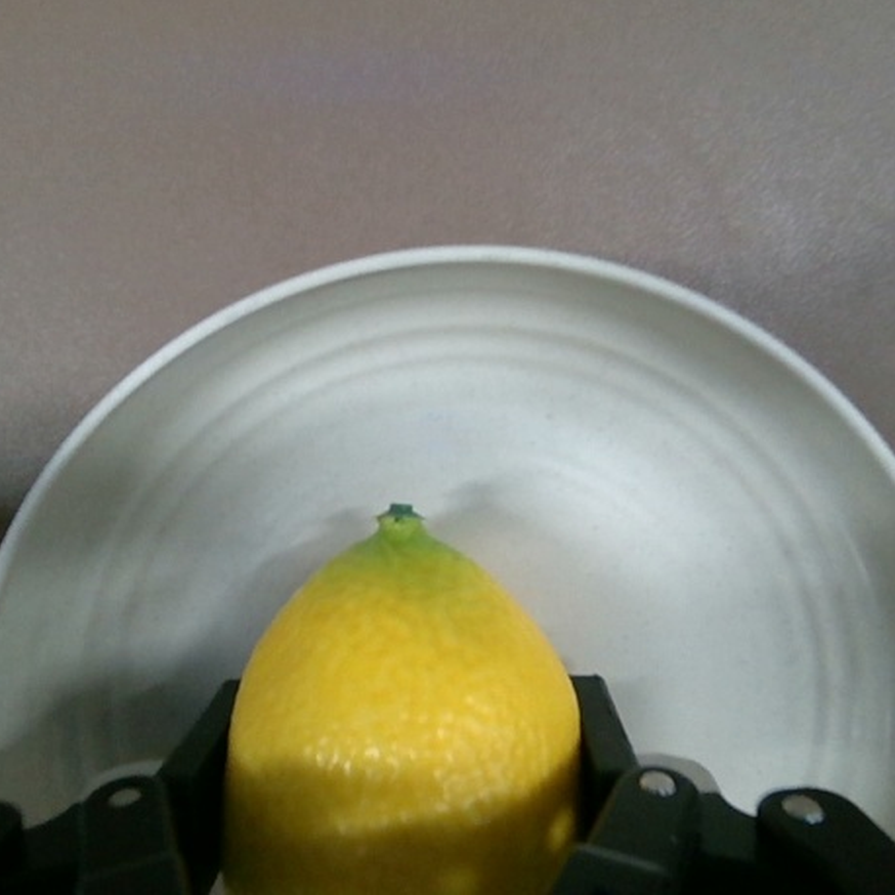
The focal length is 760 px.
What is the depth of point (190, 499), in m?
0.151
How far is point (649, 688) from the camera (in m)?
0.155
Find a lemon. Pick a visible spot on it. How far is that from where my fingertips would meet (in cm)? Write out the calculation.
Where the fingertips would meet: pixel (414, 704), depth ≈ 16.4 cm
Lemon: pixel (405, 727), depth ≈ 11.0 cm
Forward = object depth - fingertip depth = 11.0 - 16.4 = -5.4 cm
Right of the fingertips ≈ 0.2 cm
Down from the fingertips ≈ -1.6 cm
Straight-line distance = √(forward² + right² + down²) = √((-5.4)² + 0.2² + (-1.6)²) = 5.6 cm
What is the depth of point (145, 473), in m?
0.147
